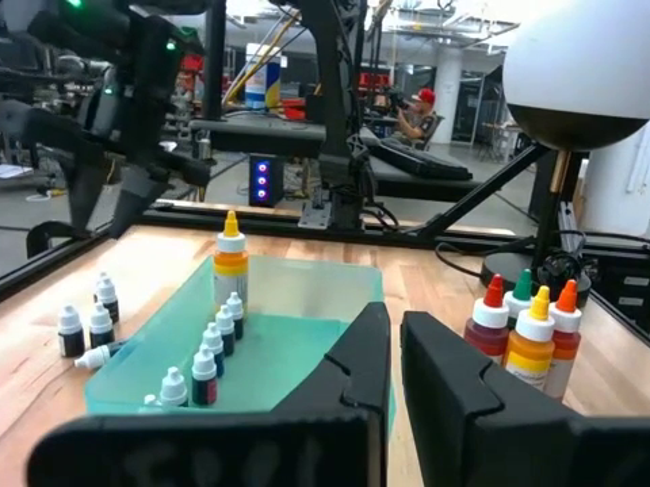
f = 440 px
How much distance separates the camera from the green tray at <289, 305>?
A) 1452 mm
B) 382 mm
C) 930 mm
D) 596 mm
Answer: D
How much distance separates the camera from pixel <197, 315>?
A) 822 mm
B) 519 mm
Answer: B
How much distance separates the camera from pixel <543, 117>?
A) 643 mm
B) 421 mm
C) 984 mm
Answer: A
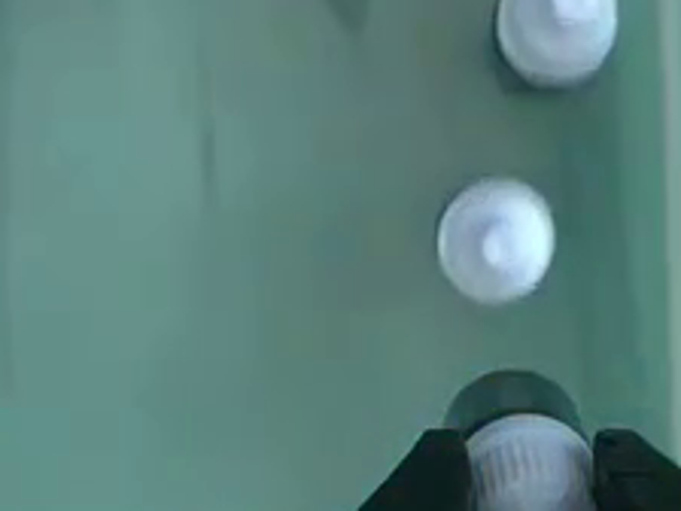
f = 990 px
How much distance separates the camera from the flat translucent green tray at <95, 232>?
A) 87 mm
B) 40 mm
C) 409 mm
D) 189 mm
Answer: D
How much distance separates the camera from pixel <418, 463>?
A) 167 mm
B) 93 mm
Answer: B
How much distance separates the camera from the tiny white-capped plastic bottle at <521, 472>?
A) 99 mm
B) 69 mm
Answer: A
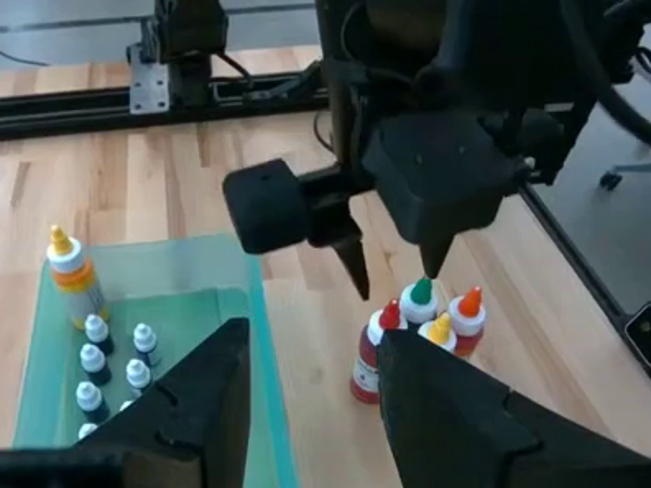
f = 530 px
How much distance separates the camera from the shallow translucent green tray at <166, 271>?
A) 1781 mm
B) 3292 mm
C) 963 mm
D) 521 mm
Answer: D
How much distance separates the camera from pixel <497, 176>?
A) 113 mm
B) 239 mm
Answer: B
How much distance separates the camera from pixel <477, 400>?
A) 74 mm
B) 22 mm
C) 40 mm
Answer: A
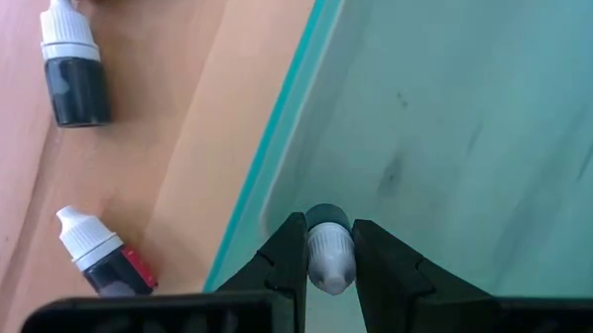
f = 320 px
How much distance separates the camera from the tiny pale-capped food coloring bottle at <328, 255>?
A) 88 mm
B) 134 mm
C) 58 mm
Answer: A
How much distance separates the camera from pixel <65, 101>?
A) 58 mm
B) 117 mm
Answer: B
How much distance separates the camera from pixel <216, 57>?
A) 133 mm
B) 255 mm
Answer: A
